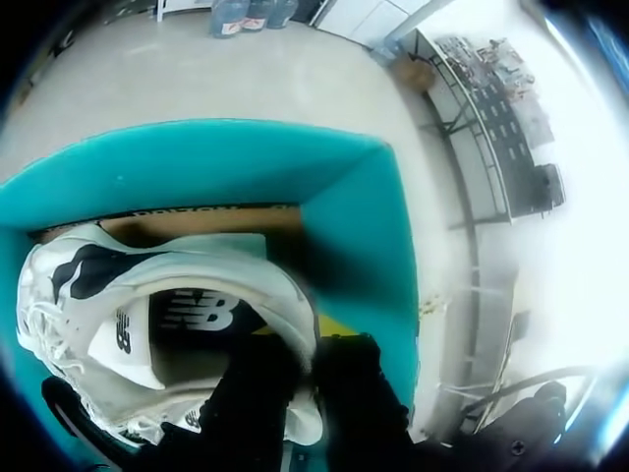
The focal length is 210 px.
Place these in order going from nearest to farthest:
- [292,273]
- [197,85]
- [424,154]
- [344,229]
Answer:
1. [344,229]
2. [292,273]
3. [197,85]
4. [424,154]

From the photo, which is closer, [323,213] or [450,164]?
[323,213]

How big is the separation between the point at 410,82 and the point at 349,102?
1299mm

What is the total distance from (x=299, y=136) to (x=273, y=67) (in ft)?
5.214

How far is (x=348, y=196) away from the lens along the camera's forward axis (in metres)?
0.160

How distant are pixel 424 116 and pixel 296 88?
168.1 cm

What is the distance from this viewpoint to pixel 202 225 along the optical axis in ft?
0.653

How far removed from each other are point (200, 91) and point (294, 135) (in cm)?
132.0

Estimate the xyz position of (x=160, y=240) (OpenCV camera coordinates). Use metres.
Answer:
(-0.153, 0.003, 0.177)

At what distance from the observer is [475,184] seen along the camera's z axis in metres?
1.766

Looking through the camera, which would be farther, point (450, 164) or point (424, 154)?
point (450, 164)

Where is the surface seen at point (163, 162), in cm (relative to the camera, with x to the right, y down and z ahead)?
(-8.0, -4.1, 8.9)

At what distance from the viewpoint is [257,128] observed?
8.5cm

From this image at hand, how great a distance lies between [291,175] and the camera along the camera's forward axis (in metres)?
0.147

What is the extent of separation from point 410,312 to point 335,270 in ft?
0.289

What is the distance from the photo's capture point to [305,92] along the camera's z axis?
3.962 ft

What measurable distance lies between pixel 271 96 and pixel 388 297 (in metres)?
1.375

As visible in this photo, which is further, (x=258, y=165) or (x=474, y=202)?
(x=474, y=202)

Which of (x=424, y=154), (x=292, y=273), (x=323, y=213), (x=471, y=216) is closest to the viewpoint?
(x=323, y=213)

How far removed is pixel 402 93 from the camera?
5.796 ft

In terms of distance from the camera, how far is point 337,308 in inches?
7.79

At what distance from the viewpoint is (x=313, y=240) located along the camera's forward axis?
227 mm

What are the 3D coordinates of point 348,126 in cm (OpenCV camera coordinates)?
(29.2, -80.2, 133.2)
